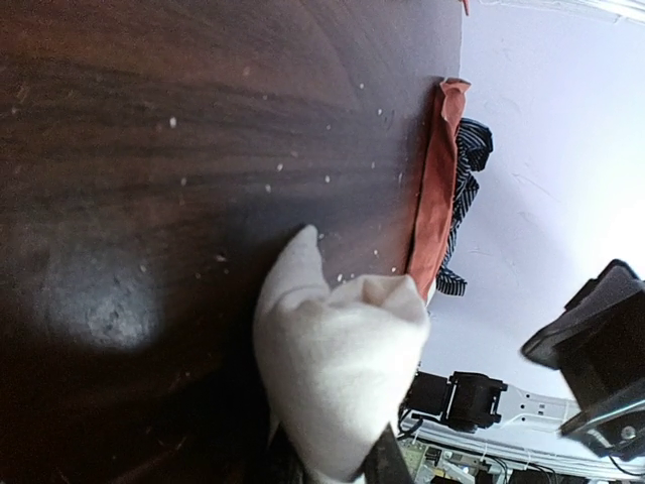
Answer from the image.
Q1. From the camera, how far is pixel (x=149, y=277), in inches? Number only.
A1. 2.0

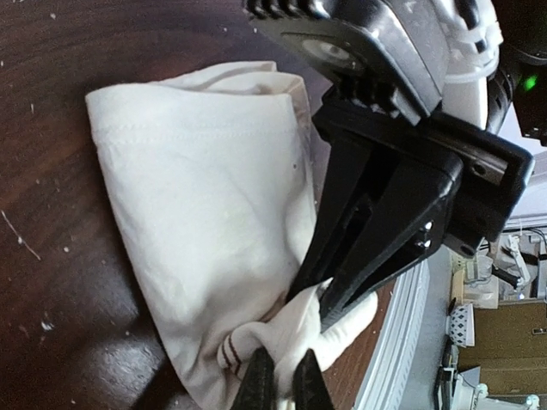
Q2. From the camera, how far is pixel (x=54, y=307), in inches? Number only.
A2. 2.6

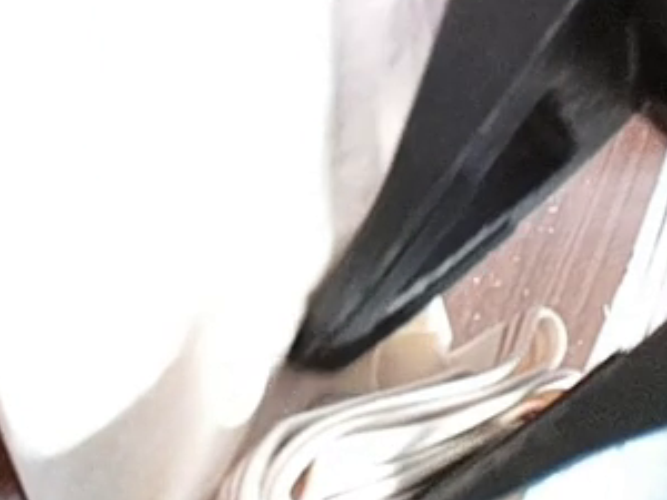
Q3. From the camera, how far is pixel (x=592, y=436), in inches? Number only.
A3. 3.5

